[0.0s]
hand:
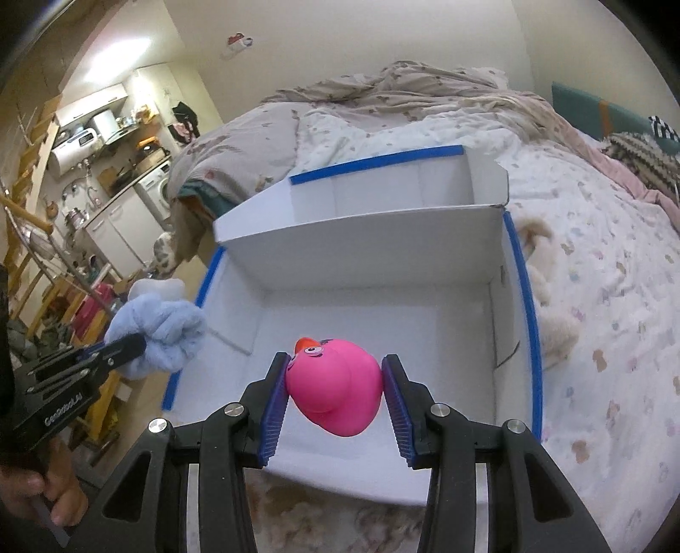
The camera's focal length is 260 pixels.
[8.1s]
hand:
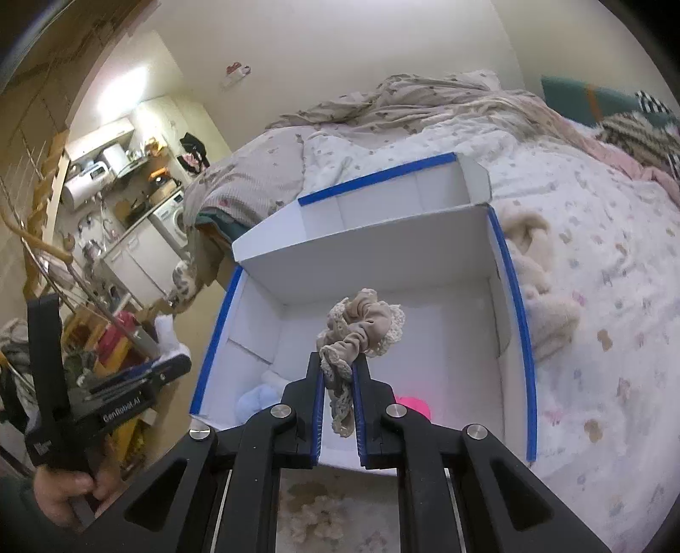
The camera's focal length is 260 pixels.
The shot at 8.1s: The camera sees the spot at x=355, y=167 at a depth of 902 mm.
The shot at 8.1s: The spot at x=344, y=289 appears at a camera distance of 371 mm.
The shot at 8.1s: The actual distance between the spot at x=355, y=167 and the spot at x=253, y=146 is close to 456 mm.
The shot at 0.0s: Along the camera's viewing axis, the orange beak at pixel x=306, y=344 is 112 mm out.
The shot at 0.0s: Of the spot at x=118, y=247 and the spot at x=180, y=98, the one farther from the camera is the spot at x=180, y=98.
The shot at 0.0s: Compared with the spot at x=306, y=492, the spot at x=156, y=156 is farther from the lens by 1903 mm.
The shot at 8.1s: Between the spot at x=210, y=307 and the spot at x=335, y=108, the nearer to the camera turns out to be the spot at x=335, y=108.
